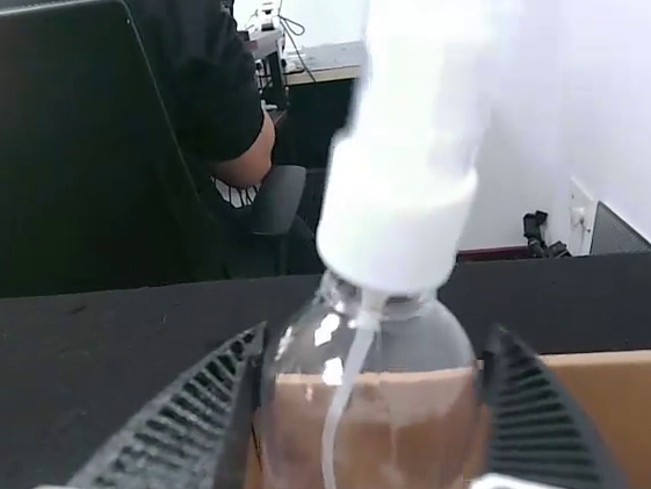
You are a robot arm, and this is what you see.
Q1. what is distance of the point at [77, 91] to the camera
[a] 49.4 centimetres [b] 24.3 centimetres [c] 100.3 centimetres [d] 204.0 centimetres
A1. a

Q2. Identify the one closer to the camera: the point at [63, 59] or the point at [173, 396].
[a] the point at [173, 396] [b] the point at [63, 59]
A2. a

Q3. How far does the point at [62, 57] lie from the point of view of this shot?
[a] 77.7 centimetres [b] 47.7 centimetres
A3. b

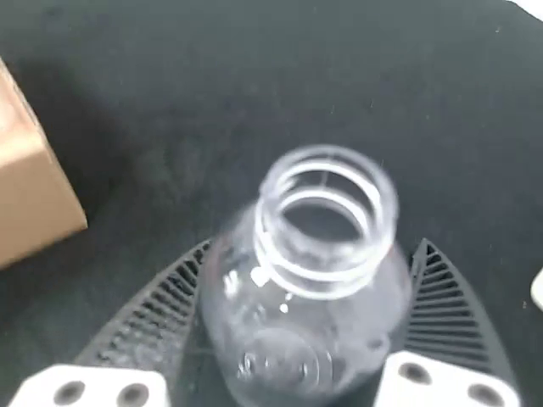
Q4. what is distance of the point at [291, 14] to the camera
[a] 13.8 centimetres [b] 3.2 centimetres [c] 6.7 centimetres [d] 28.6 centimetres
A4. d

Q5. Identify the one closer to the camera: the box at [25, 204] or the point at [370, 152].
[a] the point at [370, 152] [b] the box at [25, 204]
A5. b

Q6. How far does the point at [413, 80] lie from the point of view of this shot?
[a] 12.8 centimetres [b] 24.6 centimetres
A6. b

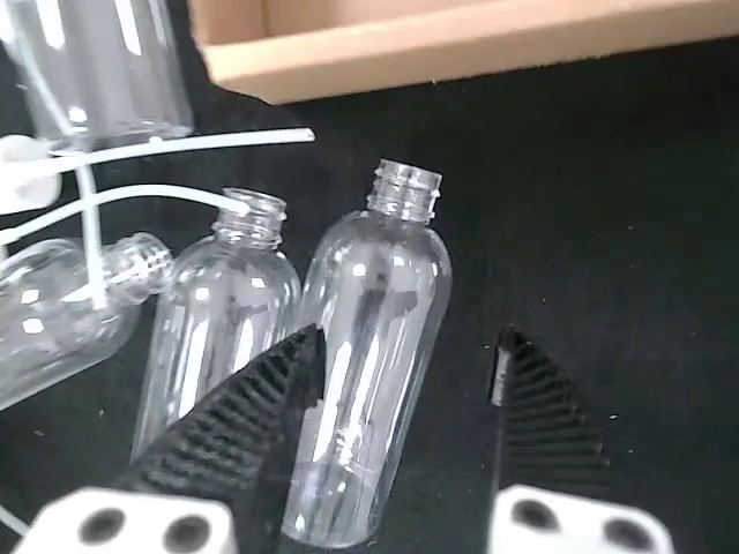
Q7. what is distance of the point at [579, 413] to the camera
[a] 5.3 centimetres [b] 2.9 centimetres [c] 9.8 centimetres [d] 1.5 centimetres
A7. c

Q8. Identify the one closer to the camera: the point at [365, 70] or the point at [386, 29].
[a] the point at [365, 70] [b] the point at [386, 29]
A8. b

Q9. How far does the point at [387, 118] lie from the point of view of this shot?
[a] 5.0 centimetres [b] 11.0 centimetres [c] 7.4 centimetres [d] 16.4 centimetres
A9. d

